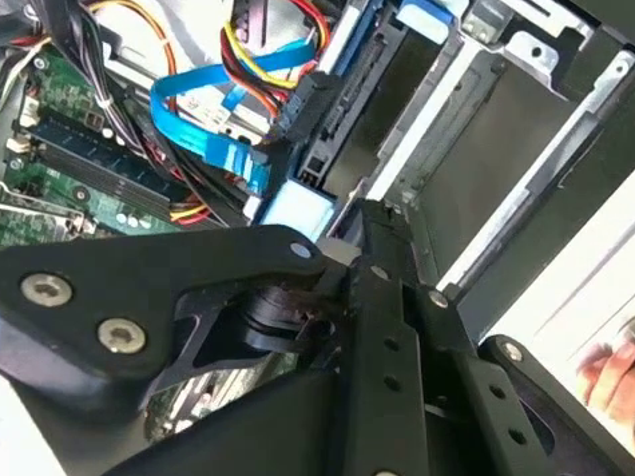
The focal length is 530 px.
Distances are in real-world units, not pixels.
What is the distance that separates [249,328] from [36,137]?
0.880ft

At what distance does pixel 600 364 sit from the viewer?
16.32 inches

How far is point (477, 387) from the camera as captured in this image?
0.090m

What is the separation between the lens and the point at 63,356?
6.4cm

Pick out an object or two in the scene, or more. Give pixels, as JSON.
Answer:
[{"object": "flat blue cable", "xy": [187, 138]}, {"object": "disk", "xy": [338, 108]}]

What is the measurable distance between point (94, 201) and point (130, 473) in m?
0.340

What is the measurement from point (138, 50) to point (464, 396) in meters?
0.306

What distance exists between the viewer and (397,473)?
2.53 inches

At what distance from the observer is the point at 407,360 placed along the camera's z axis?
87 millimetres

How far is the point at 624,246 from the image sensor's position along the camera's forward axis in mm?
377

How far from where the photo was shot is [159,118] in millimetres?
168

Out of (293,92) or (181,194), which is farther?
(181,194)

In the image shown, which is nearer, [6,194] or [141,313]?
[141,313]

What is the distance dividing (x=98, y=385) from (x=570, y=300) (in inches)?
15.95

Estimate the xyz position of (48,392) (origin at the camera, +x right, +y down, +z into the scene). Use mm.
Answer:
(-34, 19, 66)

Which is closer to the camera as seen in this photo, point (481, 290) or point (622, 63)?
point (622, 63)

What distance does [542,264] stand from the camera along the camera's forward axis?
0.616 feet

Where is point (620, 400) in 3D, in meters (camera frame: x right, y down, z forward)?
(0.227, 0.121, 0.379)
